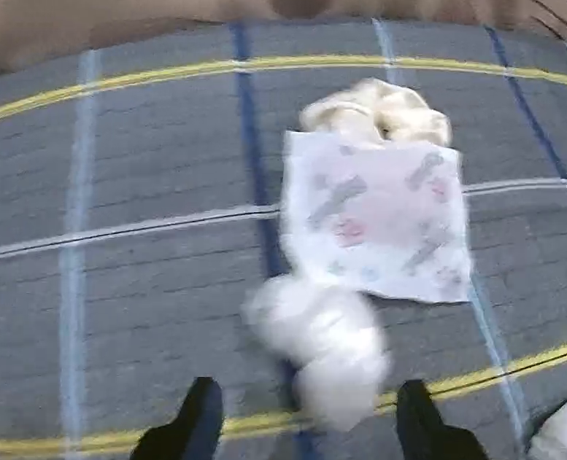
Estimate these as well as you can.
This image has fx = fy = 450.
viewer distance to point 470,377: 19.1 cm.
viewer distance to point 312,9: 30.0 cm.
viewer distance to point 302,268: 21.1 cm.
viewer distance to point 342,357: 16.8 cm.
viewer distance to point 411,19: 31.6 cm.
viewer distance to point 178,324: 20.0 cm.
